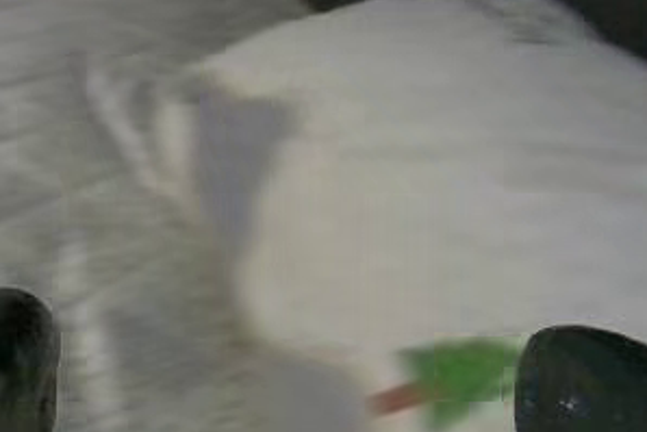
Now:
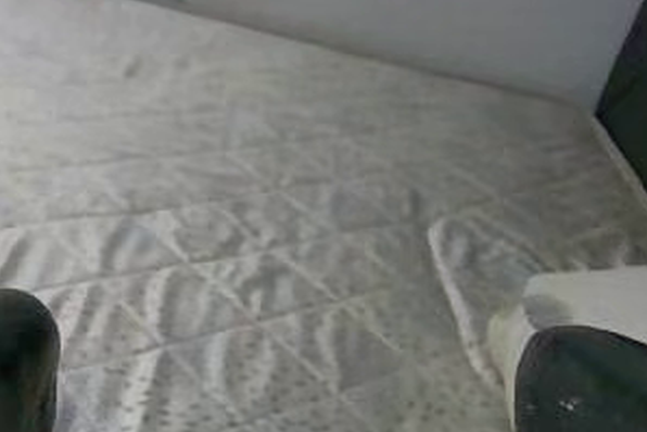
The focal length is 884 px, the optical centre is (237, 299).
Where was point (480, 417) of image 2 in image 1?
[155, 225]
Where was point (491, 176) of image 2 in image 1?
[157, 26]
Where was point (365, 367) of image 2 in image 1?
[14, 204]
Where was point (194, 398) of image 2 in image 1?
out of view
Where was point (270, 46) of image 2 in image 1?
out of view
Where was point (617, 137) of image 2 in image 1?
out of view
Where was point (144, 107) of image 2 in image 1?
out of view
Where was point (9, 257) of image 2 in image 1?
out of view
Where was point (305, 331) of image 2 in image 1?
out of view
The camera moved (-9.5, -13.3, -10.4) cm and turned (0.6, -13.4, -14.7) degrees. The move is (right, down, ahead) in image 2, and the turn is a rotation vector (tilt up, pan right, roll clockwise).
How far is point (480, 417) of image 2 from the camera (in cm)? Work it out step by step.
Match in image 1: (155, 225)
Lens distortion: small
Corrected for the turn = (155, 225) rotated by (-0.6, 13.4, 14.7) degrees = (381, 242)
Parallax in y = 242 − 417 = -175 px
Pixels from centre = 242 − 299 = -57 px
Depth = (focal length × move down − pixels from centre × move ahead) ÷ parallax = (884 × (-13.3) − (-57) × (-10.4)) ÷ (-175) = (-11757.2 − 592.8) ÷ (-175) = -12350 ÷ (-175) = 70.6 cm
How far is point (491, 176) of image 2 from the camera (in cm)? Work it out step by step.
Match in image 1: (157, 26)
Lens distortion: small
Corrected for the turn = (157, 26) rotated by (-0.6, 13.4, 14.7) degrees = (435, 47)
Parallax in y = 47 − 176 = -129 px
Pixels from centre = 47 − 299 = -252 px
Depth = (focal length × move down − pixels from centre × move ahead) ÷ parallax = (884 × (-13.3) − (-252) × (-10.4)) ÷ (-129) = (-11757.2 − 2620.8) ÷ (-129) = -14378 ÷ (-129) = 111.5 cm
